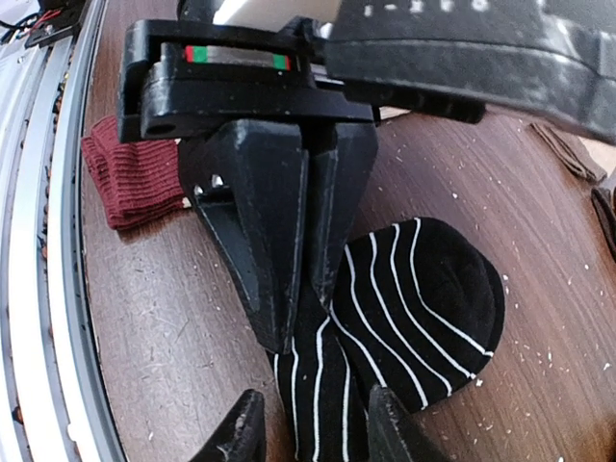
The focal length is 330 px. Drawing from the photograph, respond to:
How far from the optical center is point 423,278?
0.136 meters

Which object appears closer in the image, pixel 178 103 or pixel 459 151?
pixel 178 103

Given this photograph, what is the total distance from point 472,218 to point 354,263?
80 millimetres

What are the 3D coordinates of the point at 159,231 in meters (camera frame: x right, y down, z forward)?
(-0.074, 0.001, 0.146)

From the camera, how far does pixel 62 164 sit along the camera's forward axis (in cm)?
15.8

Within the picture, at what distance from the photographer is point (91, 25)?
0.242 m

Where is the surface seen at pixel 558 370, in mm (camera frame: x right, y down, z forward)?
(132, 76, 129)

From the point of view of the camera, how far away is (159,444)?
0.101m

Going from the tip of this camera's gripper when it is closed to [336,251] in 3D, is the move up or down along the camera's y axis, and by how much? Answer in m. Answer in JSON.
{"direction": "up", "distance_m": 0.047}

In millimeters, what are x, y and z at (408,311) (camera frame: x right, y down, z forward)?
(41, 35, 131)

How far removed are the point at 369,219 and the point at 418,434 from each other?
111mm

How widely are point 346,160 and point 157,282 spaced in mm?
98

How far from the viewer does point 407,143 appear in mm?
190

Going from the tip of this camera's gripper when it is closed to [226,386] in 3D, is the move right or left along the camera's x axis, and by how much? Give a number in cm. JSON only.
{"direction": "left", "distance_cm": 3.6}

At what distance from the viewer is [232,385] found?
4.62 inches

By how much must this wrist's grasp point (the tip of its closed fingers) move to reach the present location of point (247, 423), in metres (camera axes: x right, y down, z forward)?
(-0.018, -0.007, -0.022)

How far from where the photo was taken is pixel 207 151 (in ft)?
0.308

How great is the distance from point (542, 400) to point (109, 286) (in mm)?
219

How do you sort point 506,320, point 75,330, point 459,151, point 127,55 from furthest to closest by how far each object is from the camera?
1. point 459,151
2. point 506,320
3. point 75,330
4. point 127,55

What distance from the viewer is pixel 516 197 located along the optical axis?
0.595 feet

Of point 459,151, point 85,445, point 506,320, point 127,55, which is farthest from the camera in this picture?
point 459,151

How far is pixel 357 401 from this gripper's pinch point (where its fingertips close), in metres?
0.015

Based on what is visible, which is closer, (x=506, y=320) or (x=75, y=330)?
(x=75, y=330)

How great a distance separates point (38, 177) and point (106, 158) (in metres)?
0.066

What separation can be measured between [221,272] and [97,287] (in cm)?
6.2

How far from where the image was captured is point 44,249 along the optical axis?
0.439ft
